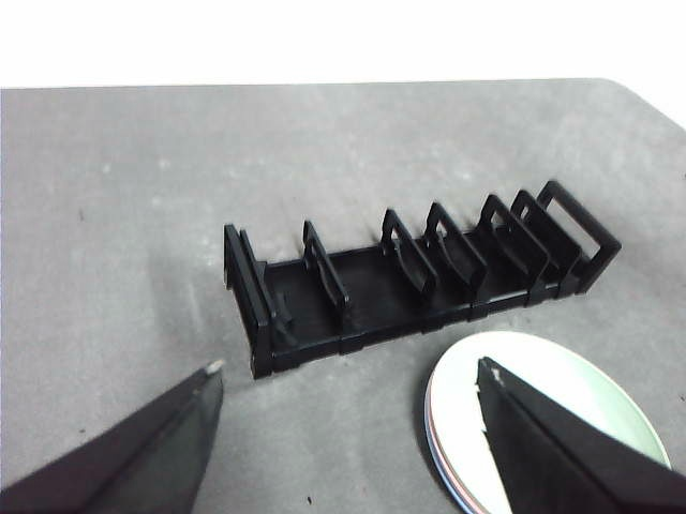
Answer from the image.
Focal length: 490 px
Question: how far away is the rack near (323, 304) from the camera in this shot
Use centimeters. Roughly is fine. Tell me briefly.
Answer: Looks like 49 centimetres.

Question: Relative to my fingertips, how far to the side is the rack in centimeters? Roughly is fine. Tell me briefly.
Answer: 3 centimetres left, roughly.

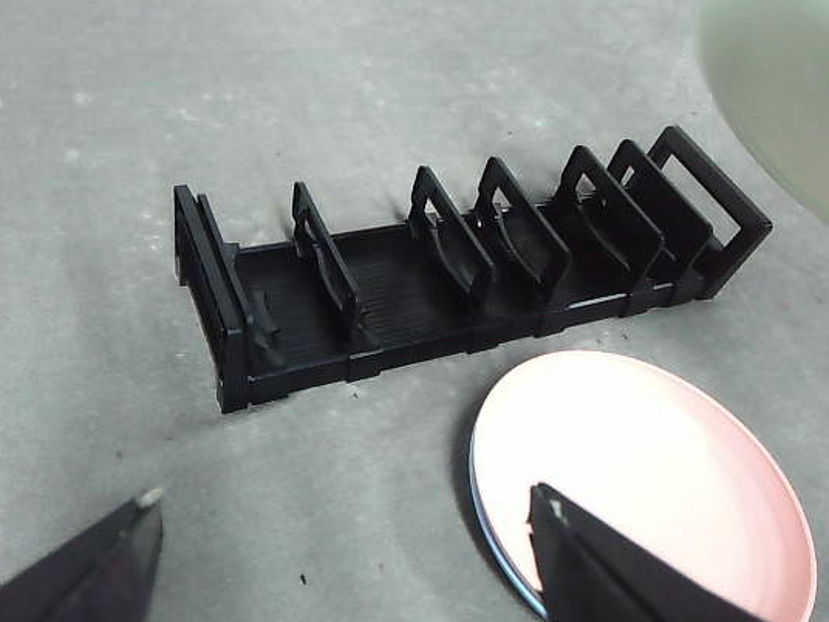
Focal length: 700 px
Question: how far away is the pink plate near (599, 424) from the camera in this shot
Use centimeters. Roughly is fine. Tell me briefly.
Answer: Looks like 46 centimetres.

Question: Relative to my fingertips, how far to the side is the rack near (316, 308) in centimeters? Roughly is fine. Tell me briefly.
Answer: 2 centimetres left, roughly.

